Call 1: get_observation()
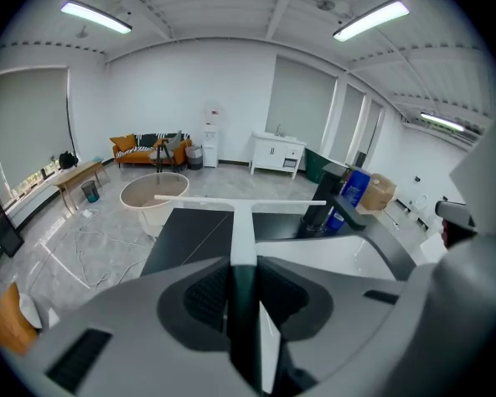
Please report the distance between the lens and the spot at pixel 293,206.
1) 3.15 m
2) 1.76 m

2) 1.76 m

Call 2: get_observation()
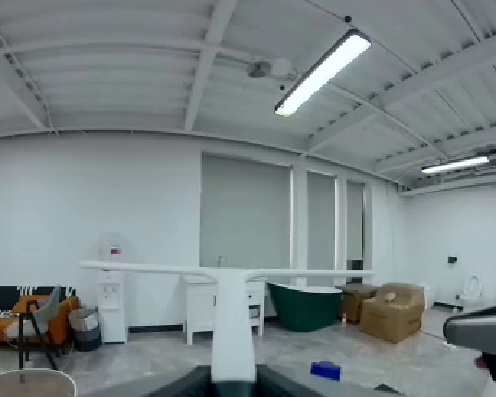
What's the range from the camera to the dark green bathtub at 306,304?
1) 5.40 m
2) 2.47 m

2) 2.47 m

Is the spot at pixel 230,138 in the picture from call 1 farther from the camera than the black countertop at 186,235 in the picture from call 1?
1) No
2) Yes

2) Yes

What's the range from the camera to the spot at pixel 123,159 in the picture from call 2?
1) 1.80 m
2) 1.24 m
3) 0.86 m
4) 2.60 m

4) 2.60 m

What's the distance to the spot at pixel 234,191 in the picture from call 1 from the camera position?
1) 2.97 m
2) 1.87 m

2) 1.87 m

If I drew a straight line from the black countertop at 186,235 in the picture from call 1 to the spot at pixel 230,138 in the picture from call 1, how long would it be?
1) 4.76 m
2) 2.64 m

2) 2.64 m

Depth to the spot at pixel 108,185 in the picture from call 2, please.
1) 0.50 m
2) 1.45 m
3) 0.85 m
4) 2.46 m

4) 2.46 m

